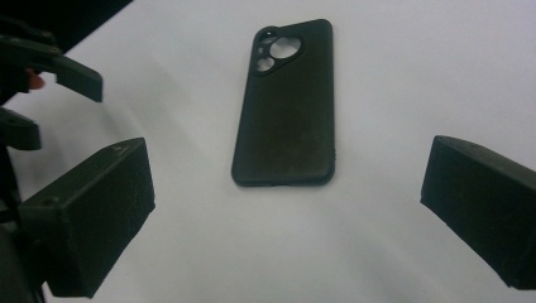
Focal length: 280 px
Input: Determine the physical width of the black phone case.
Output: Approx. 0.076 m
